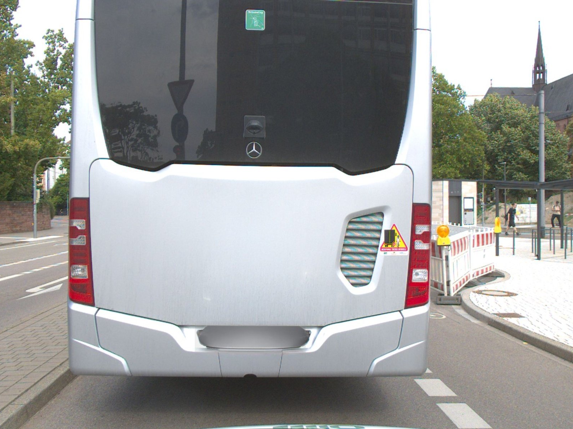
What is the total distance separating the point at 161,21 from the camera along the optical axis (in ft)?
12.8

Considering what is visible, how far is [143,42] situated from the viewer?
12.3 feet

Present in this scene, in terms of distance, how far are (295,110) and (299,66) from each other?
0.29 meters

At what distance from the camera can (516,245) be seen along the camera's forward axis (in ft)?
80.8

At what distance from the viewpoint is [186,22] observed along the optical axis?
12.7 ft

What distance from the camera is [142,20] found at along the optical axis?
3801mm

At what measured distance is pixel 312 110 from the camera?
3.80 meters

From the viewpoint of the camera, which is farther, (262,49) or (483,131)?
(483,131)

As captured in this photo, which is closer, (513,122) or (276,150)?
(276,150)

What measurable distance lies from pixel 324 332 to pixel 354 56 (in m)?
1.75

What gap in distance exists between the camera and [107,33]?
378cm

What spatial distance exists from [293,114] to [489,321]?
5.69 metres

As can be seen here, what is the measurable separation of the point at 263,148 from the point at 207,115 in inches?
16.3

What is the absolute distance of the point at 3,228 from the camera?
43.3 m

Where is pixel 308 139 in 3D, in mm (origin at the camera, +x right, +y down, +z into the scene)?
(146, -472, 3803)

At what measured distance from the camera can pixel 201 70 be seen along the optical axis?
3.81 metres

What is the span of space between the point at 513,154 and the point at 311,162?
255ft

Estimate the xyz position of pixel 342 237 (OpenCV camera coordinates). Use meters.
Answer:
(0.37, 0.15, 3.80)

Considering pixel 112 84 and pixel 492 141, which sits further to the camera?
pixel 492 141

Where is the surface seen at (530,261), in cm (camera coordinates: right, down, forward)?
(743, 135, 1755)

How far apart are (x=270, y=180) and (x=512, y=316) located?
563cm
